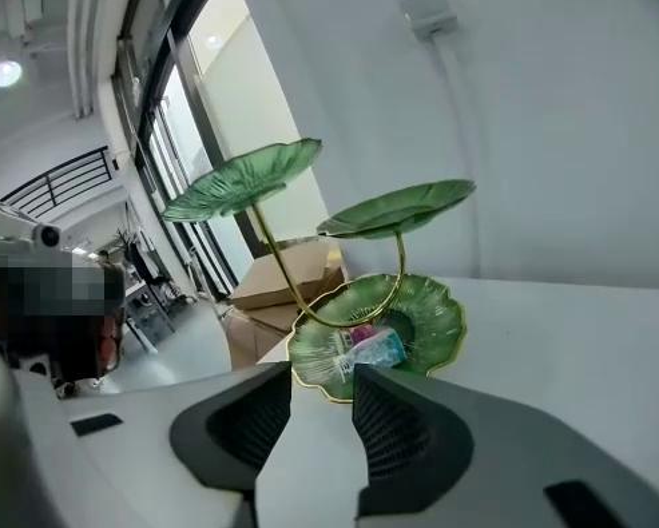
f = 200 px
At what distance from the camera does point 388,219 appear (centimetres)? 27.7 centimetres.
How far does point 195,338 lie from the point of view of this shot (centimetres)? 200.5 centimetres.
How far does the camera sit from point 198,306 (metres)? 2.751 metres.
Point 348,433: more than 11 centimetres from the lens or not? Yes.
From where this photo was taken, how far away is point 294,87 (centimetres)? 39.9 centimetres.
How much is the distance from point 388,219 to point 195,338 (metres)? 2.558 metres.
